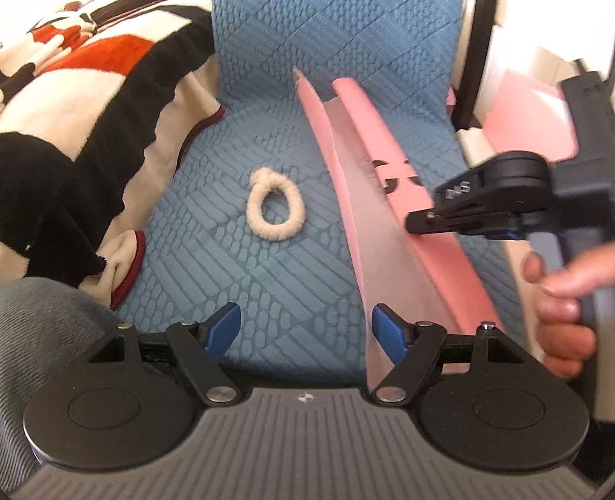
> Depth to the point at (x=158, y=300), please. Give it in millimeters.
219 millimeters.
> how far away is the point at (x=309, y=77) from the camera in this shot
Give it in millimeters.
397 millimeters.
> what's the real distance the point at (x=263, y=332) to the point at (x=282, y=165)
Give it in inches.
7.2 inches.
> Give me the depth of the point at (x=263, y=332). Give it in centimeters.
20.8 centimeters.
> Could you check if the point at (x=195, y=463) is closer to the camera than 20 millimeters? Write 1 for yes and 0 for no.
0
